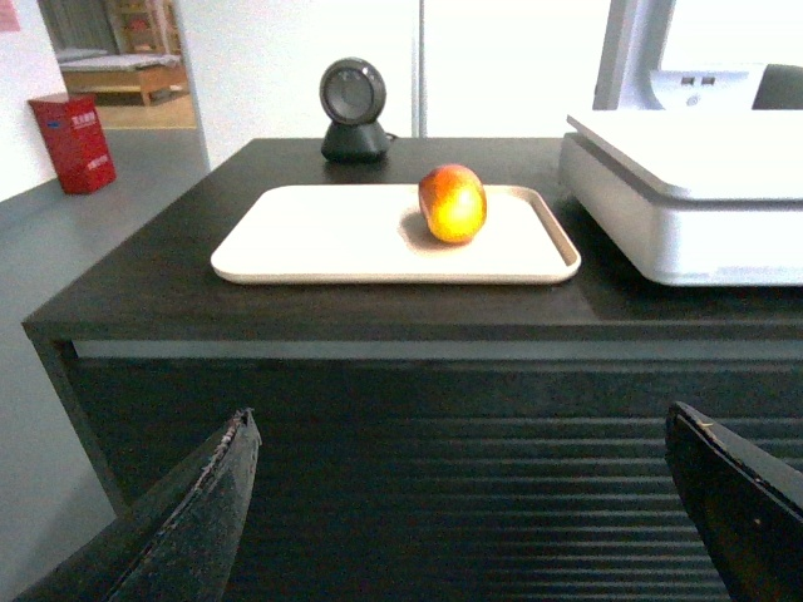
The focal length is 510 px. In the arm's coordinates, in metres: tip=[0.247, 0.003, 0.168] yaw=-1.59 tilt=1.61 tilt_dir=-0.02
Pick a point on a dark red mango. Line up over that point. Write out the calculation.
Dark red mango: pixel (452, 205)
Spot straight below the gripper: below the picture
Offset right in the picture ≈ 0.027 m
Offset up in the picture ≈ 0.354 m
Picture right, in the arm's axes = (cos(yaw), sin(yaw)) = (cos(-1.59), sin(-1.59)) = (-0.019, -1.000)
Picture up, in the arm's axes = (-sin(yaw), cos(yaw)) = (1.000, -0.019)
Move = offset right × picture right + offset up × picture up = 0.027 × (-0.019, -1.000) + 0.354 × (1.000, -0.019) = (0.353, -0.034) m
Target = tip + move = (0.247, 0.003) + (0.353, -0.034) = (0.600, -0.031) m
Distance to move = √(0.353² + (-0.034)²) = 0.355 m
Lined up before the move (within 0.02 m)? 0.355 ≥ 0.02, so no
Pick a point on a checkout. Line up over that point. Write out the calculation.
Checkout: pixel (378, 315)
Spot straight below the gripper: below the picture
Offset right in the picture ≈ -0.032 m
Offset up in the picture ≈ 0.242 m
Picture right, in the arm's axes = (cos(yaw), sin(yaw)) = (cos(-1.59), sin(-1.59)) = (-0.019, -1.000)
Picture up, in the arm's axes = (-sin(yaw), cos(yaw)) = (1.000, -0.019)
Move = offset right × picture right + offset up × picture up = -0.032 × (-0.019, -1.000) + 0.242 × (1.000, -0.019) = (0.243, 0.027) m
Target = tip + move = (0.247, 0.003) + (0.243, 0.027) = (0.490, 0.030) m
Distance to move = √(0.243² + 0.027²) = 0.244 m
Lined up before the move (within 0.02 m)? 0.244 ≥ 0.02, so no
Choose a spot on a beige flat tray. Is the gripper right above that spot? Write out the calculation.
Beige flat tray: pixel (328, 240)
Spot straight below the gripper: below the picture
Offset right in the picture ≈ -0.087 m
Offset up in the picture ≈ 0.377 m
Picture right, in the arm's axes = (cos(yaw), sin(yaw)) = (cos(-1.59), sin(-1.59)) = (-0.019, -1.000)
Picture up, in the arm's axes = (-sin(yaw), cos(yaw)) = (1.000, -0.019)
Move = offset right × picture right + offset up × picture up = -0.087 × (-0.019, -1.000) + 0.377 × (1.000, -0.019) = (0.379, 0.080) m
Target = tip + move = (0.247, 0.003) + (0.379, 0.080) = (0.626, 0.083) m
Distance to move = √(0.379² + 0.080²) = 0.387 m
Lined up (within 0.02 m)? 0.387 ≥ 0.02, so no
